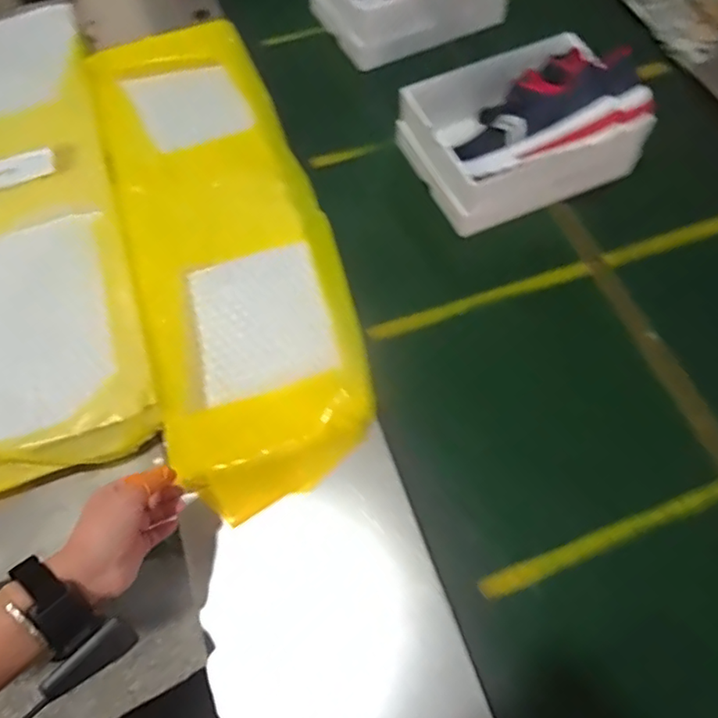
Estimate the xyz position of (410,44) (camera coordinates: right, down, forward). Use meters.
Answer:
(0.102, -0.620, 1.107)

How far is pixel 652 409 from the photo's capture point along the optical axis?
79.3cm

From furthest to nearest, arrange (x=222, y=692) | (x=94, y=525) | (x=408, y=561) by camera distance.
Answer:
(x=408, y=561)
(x=222, y=692)
(x=94, y=525)

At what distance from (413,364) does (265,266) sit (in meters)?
0.27

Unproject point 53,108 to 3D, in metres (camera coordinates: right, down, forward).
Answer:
(-0.511, -0.419, 0.944)

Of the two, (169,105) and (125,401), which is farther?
(169,105)

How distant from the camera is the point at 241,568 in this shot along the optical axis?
68.6cm

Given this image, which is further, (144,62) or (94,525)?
(144,62)

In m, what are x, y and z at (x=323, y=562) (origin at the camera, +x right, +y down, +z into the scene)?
(-0.044, 0.256, 0.712)

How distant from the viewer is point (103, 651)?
0.47m

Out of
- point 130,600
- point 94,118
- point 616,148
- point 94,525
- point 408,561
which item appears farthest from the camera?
point 130,600

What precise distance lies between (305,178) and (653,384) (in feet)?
1.99

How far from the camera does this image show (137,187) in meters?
0.87

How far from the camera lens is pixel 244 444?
65.6cm

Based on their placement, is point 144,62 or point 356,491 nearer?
point 356,491

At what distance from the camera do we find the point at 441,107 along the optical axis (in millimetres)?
913

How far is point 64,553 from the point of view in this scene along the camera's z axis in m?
0.46

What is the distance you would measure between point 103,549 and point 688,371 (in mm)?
755

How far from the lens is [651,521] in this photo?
2.267 feet

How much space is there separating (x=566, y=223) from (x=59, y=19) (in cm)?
104.4

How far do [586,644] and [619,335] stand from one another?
41.8 cm

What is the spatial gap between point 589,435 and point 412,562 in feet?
1.07

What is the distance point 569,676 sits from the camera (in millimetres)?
659
